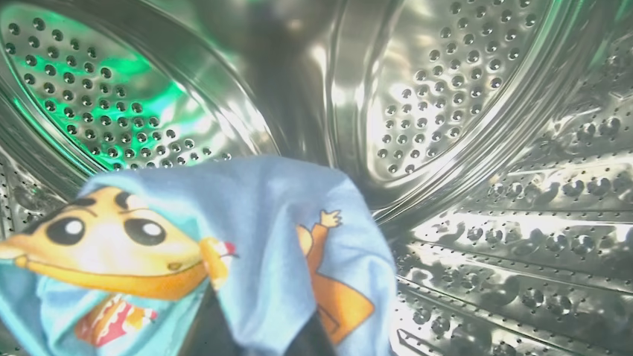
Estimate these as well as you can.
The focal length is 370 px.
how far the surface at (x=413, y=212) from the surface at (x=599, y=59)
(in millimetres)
~191 millimetres
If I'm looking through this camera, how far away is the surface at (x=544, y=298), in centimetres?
~26.3 centimetres
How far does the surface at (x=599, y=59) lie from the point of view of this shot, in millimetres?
~294 millimetres
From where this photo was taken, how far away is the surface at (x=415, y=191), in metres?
~0.387 metres
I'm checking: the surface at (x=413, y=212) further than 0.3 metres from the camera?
Yes
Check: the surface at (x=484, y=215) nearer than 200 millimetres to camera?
No
